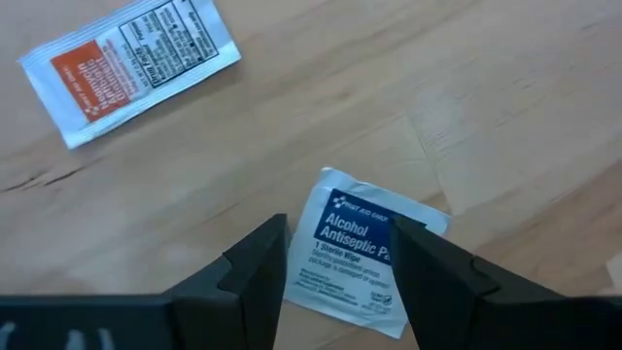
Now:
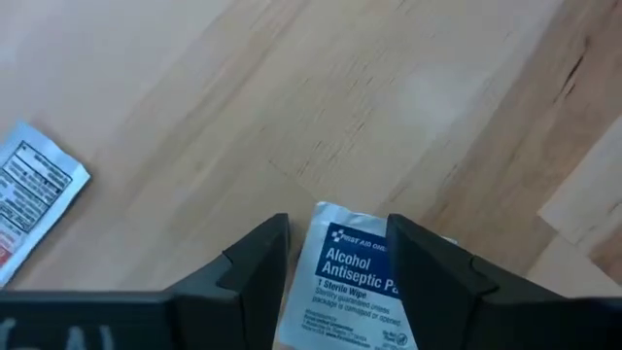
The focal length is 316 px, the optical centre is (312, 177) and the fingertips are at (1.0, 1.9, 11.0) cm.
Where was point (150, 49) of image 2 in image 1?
out of view
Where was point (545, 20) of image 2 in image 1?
out of view
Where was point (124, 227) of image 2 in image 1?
[250, 123]
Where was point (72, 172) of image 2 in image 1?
[221, 46]
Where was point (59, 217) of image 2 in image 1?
[192, 85]
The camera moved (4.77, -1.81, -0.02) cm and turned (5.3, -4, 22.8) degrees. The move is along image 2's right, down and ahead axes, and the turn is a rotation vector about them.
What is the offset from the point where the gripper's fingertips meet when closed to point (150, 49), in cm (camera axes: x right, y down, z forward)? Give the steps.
Match in image 1: out of view, so can't triangulate
Depth by eye ≈ 10.9 cm
Right of the camera = (x − centre x) × depth ÷ focal length = (150 − 312) × 10.9 ÷ 316 = -5.6 cm
Down from the camera = (y − centre y) × depth ÷ focal length = (49 − 177) × 10.9 ÷ 316 = -4.4 cm
Offset = (right, down, depth) − fingertips = (-5.6, -4.4, 10.9) − (1.0, 1.9, 11.0) = (-6.6, -6.3, -0.1) cm
Between the fingers? no
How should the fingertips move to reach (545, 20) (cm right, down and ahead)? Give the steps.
Match in image 1: out of view, so can't triangulate
Depth by eye ≈ 11.3 cm
Right of the camera ≈ 8.5 cm
Down from the camera ≈ -5.7 cm
Offset = (right, down, depth) − fingertips = (8.5, -5.7, 11.3) − (1.0, 1.9, 11.0) = (7.5, -7.6, 0.3) cm
Between the fingers? no
